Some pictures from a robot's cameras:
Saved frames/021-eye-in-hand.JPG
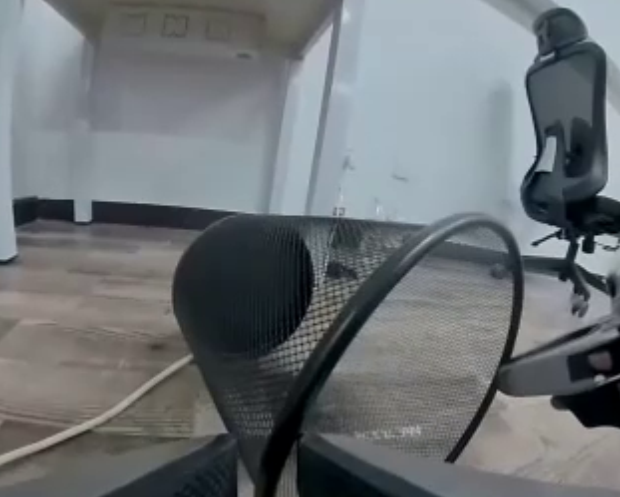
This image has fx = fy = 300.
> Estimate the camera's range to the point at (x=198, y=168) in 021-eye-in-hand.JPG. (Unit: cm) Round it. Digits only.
109
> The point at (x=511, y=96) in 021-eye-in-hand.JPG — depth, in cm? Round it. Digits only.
140
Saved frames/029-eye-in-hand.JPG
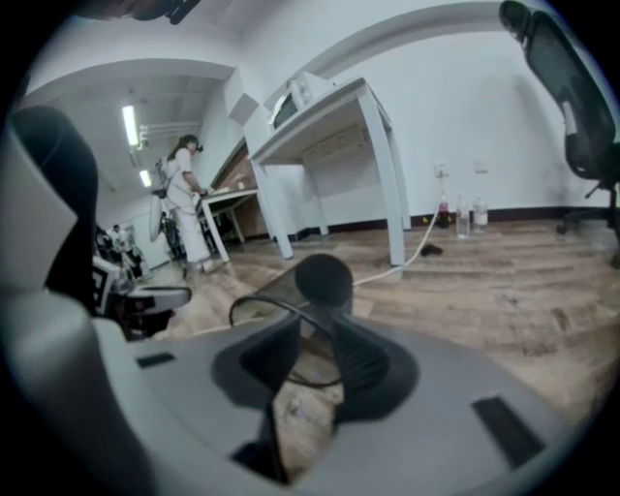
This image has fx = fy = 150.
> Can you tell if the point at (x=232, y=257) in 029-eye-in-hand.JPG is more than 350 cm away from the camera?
no
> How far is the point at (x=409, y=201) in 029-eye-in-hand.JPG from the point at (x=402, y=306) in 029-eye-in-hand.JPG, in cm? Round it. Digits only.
82
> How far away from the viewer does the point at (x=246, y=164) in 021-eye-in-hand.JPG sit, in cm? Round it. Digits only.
114
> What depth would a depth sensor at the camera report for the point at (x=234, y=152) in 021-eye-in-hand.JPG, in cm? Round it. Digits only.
111
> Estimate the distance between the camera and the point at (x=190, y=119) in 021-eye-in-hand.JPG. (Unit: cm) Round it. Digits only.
103
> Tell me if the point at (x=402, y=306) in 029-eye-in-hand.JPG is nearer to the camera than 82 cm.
yes
